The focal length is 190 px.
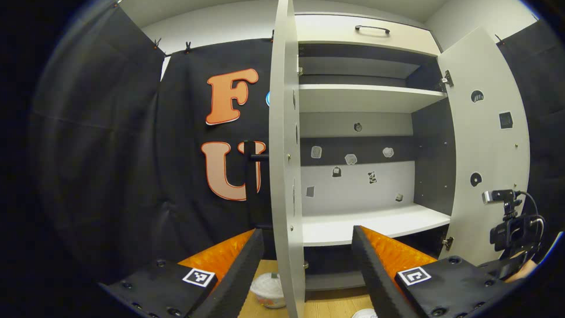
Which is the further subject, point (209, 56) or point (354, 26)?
point (209, 56)

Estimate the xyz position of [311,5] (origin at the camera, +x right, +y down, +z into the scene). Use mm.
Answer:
(217, -1632, 1172)

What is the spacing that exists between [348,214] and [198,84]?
40.69 inches

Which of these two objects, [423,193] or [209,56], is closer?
[423,193]

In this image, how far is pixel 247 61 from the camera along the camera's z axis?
886mm

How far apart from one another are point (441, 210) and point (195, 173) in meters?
1.087

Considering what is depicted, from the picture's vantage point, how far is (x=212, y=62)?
88.9cm

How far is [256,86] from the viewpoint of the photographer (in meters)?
0.875

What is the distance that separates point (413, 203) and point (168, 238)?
119.4cm

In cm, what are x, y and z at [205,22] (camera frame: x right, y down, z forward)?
(-79.4, -141.6, 120.1)

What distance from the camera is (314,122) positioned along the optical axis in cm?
69.8

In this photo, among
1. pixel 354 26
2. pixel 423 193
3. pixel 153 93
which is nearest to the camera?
pixel 354 26

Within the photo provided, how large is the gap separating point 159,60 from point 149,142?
59.0cm

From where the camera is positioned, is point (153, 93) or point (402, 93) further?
point (153, 93)

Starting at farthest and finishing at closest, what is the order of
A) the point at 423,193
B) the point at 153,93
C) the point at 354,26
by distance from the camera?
1. the point at 153,93
2. the point at 423,193
3. the point at 354,26

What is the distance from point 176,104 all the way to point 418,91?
1.105 m

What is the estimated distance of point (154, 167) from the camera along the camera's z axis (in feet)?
2.643

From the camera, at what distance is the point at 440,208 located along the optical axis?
0.456 metres

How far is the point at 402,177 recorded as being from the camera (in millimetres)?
671

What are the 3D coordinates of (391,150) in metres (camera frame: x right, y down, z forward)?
(0.443, -0.032, 0.673)

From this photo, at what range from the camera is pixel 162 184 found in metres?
0.824

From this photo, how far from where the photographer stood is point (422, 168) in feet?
1.943

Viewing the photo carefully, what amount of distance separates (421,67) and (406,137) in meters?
0.345
